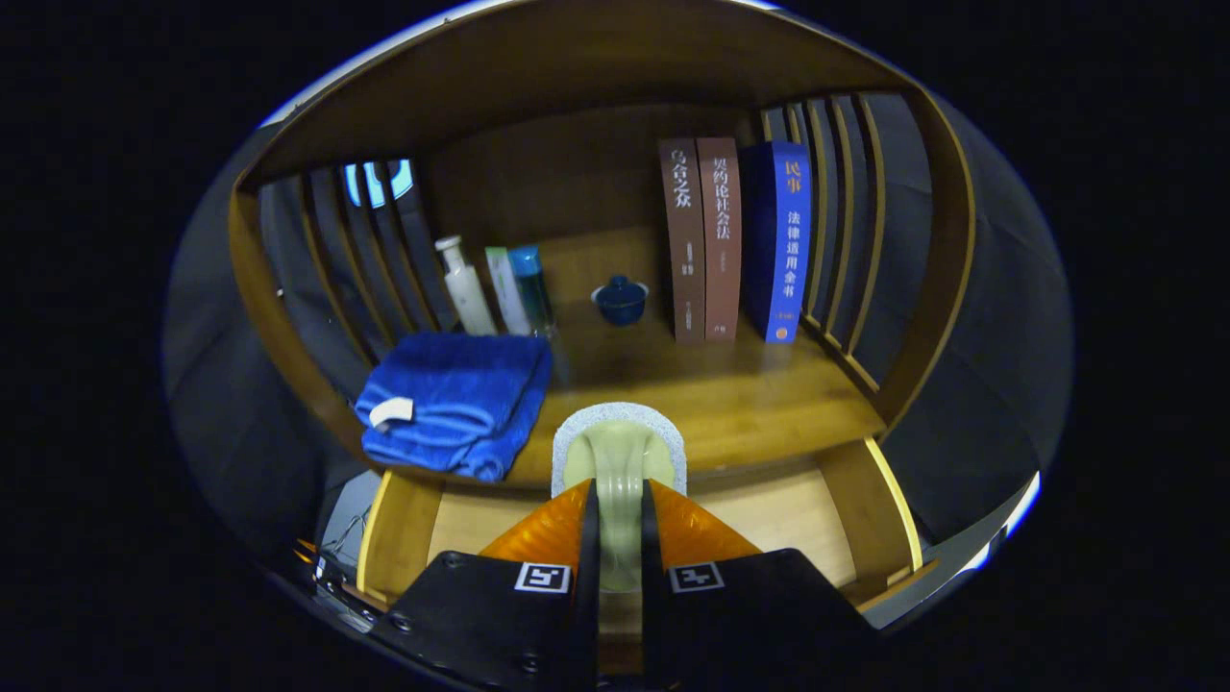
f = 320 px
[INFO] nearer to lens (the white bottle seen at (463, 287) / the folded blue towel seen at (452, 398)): folded blue towel
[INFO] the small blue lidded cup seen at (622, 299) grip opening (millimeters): 76
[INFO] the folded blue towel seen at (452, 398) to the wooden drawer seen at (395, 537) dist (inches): 8.5
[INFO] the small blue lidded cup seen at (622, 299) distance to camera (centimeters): 41.3
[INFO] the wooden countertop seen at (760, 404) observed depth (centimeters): 29.1
